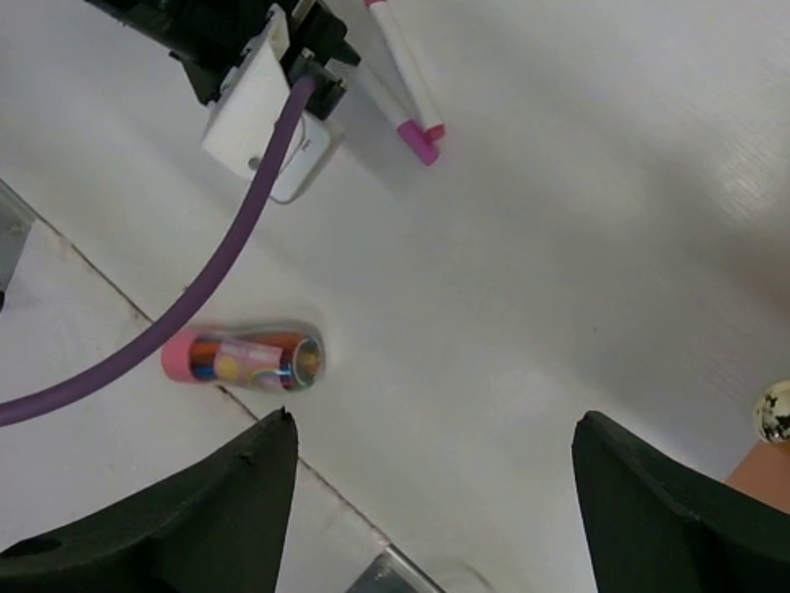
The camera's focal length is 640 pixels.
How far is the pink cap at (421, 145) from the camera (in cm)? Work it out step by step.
Physical size: about 3.1 cm
Edge pixels: (404, 124), (434, 160)
Apparent size = sqrt((434 - 404)^2 + (160 - 124)^2) = 47 px
Distance from the camera = focal length * physical size / apparent size = 640 * 3.1 / 47 = 42.2 cm
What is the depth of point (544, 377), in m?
0.431
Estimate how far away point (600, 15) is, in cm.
36.8
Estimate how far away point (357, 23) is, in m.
0.417
